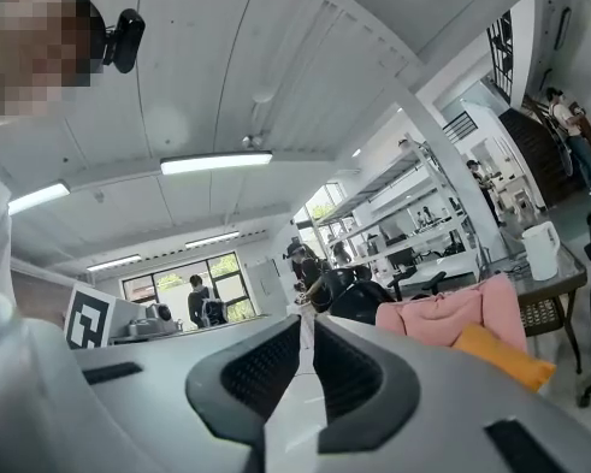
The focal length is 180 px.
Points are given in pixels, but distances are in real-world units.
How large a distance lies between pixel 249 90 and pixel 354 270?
1844mm

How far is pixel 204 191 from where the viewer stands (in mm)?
2704

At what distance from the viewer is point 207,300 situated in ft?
7.164

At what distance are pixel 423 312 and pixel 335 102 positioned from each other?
2.266m

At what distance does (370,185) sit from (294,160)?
3.756 feet

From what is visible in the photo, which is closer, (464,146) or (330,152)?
(330,152)

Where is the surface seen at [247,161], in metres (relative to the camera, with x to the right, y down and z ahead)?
(-0.540, -0.821, 1.893)

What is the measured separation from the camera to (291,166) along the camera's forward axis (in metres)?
2.881

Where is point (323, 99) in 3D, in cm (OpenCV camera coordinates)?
(29.8, -156.0, 173.8)

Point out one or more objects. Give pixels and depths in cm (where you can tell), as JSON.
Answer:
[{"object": "pillow", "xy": [502, 356]}, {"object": "chair", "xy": [454, 311], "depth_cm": 55.6}]

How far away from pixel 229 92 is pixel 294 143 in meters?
1.210

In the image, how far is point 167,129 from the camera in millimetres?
1425

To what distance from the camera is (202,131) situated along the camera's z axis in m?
1.643

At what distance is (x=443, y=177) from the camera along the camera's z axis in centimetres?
155.3

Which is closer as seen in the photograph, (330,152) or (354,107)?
(354,107)

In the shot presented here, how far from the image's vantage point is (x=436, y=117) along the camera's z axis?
486.9 cm

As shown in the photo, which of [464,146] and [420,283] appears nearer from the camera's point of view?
[420,283]

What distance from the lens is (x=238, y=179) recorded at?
2.745 metres
